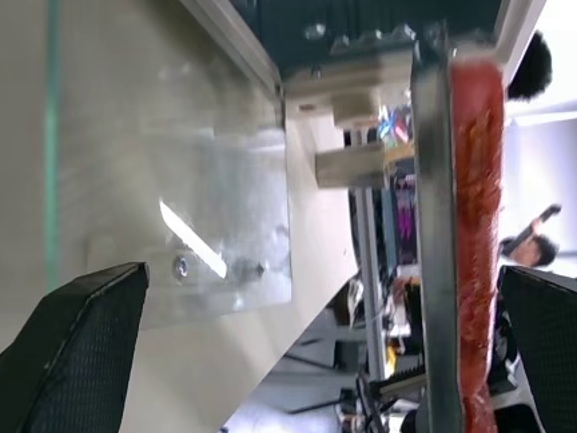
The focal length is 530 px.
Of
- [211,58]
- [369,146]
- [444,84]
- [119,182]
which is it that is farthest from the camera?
[369,146]

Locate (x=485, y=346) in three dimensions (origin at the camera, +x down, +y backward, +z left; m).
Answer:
(0.031, -0.123, -0.046)

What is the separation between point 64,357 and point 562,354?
2.86 inches

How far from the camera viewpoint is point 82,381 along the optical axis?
0.069m

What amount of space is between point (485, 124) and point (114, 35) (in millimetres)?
158

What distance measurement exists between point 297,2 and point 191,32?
82 millimetres

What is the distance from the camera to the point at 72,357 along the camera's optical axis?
0.218 ft

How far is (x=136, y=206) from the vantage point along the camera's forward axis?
8.63 inches

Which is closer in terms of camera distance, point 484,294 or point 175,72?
point 484,294

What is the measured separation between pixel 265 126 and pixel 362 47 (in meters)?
0.087

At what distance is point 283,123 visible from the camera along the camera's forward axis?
0.415 meters

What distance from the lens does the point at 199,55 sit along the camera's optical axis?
28.1cm

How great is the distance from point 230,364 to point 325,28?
0.729ft

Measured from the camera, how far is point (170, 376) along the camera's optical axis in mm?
238

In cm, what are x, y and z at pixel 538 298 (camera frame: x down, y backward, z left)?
(1.4, -9.0, -4.3)

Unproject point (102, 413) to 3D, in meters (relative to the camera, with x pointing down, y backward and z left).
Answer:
(0.029, -0.077, 0.028)

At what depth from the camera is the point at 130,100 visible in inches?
8.65

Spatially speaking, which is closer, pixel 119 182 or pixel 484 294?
pixel 484 294

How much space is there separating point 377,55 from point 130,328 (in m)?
0.331

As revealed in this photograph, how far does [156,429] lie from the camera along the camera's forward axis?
0.741ft

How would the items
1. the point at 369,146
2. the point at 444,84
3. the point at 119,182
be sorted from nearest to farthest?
1. the point at 444,84
2. the point at 119,182
3. the point at 369,146

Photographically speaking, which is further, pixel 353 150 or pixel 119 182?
pixel 353 150

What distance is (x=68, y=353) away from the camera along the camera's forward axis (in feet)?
0.216
